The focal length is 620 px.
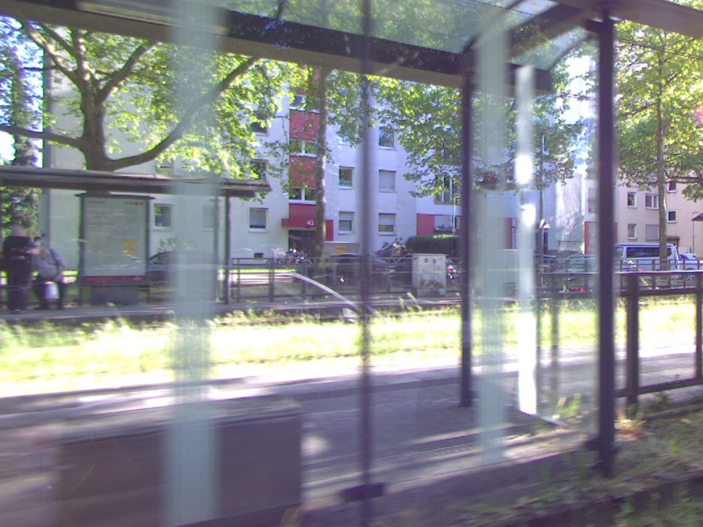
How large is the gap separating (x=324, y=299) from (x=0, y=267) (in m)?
5.60

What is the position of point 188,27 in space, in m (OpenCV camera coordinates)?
(-0.58, -0.82, 2.35)

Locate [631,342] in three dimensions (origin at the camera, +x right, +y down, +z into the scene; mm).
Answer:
(2019, 555, 4241)

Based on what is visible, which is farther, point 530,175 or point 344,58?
point 530,175

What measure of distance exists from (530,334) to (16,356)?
646 cm

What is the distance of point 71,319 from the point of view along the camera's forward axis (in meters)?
10.8

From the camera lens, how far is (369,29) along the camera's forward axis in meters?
2.53

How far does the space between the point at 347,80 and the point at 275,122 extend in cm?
3637

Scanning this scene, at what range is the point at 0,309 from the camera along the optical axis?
11.0 m

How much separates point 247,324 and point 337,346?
2.79 meters

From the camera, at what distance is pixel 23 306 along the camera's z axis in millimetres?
12244

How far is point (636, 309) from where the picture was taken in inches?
167

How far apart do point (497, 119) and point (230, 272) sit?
11.9 meters

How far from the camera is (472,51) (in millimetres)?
2870

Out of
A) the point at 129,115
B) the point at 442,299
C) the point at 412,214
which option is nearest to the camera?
the point at 442,299

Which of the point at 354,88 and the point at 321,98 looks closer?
the point at 354,88

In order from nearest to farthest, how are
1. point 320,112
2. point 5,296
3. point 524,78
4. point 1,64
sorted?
1. point 524,78
2. point 5,296
3. point 320,112
4. point 1,64

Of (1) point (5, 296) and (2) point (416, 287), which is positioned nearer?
(1) point (5, 296)

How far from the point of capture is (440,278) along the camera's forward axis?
1551cm

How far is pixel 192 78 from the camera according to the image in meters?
2.36

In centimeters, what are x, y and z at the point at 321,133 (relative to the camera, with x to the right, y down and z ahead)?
(-68, -298, 1497)

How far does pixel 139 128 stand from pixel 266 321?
26264mm

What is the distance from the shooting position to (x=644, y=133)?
31825 mm
